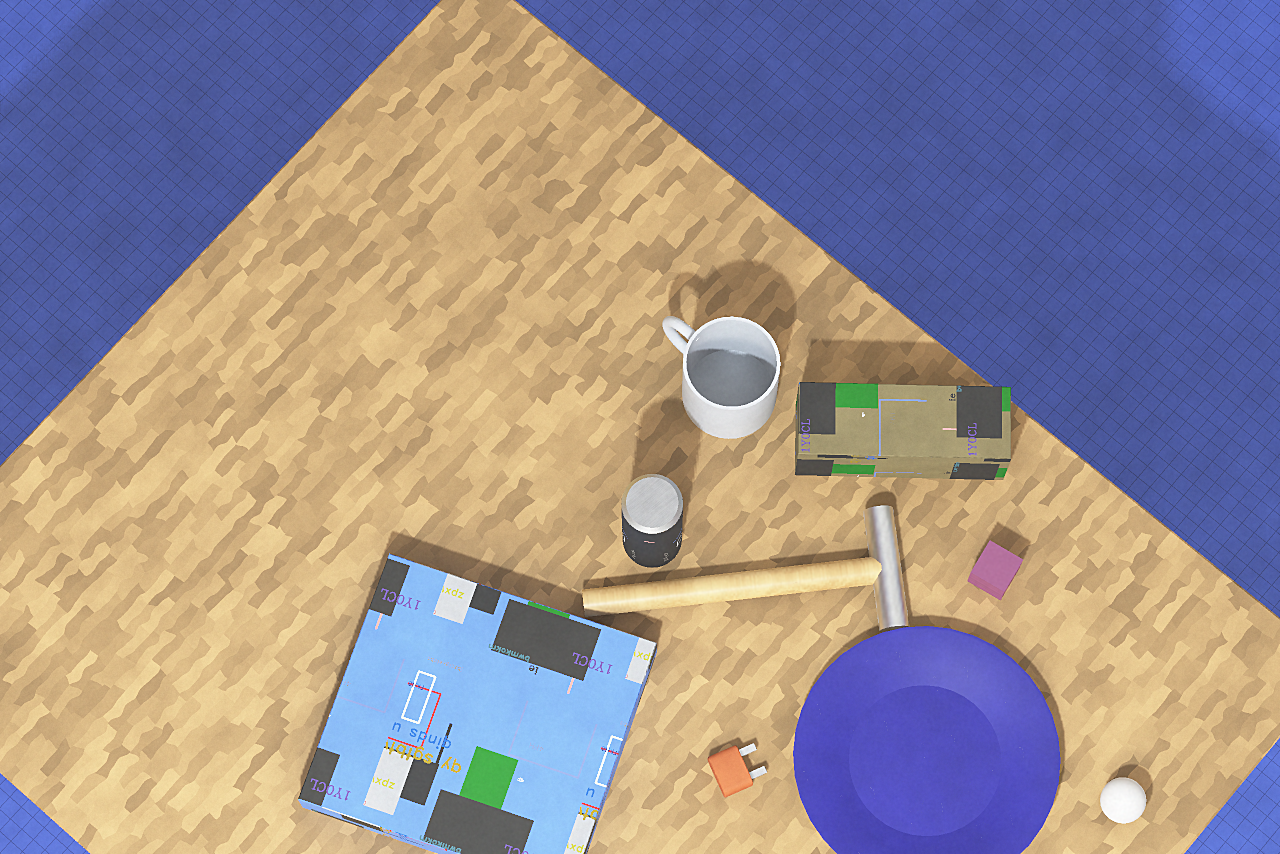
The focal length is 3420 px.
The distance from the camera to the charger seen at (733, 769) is 10 feet.
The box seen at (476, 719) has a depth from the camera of 10 feet.
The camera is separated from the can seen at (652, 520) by 10 feet.
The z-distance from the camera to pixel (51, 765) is 10 feet.
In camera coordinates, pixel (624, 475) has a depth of 10 feet.
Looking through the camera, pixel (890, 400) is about 10 feet away.
